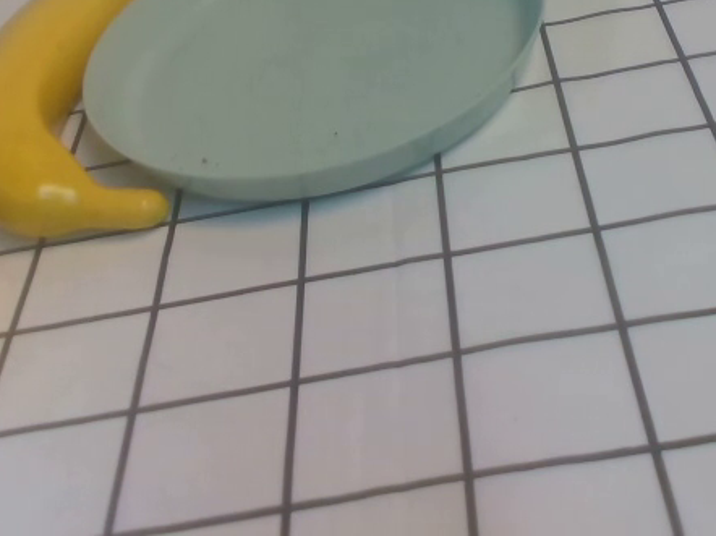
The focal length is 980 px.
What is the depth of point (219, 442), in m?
0.281
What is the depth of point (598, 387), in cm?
27.4
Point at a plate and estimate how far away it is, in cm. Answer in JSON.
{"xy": [319, 54], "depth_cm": 41.9}
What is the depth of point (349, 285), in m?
0.319
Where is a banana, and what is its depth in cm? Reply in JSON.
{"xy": [18, 91], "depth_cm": 38.3}
